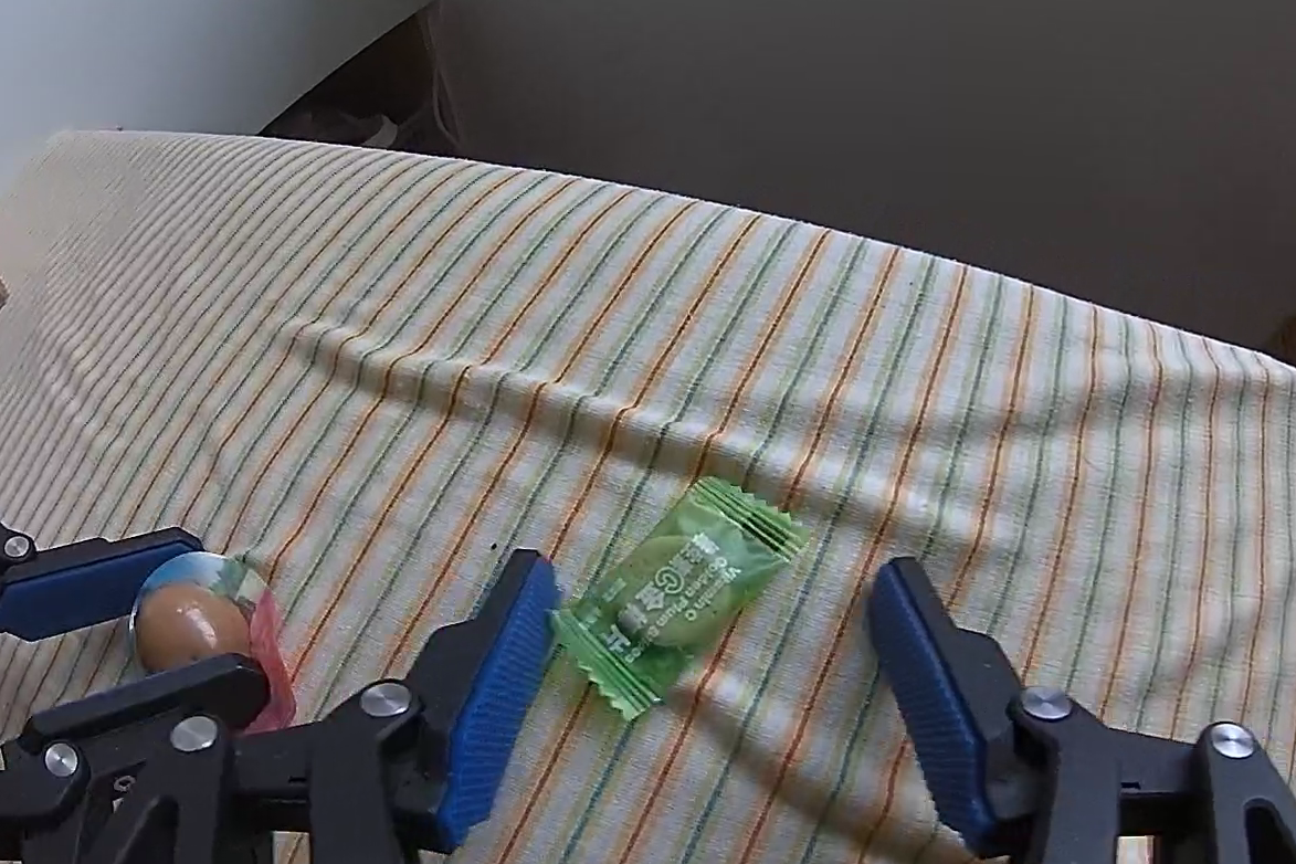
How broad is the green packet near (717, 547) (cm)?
About 2.2 cm.
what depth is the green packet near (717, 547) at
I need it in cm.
About 12.6 cm.
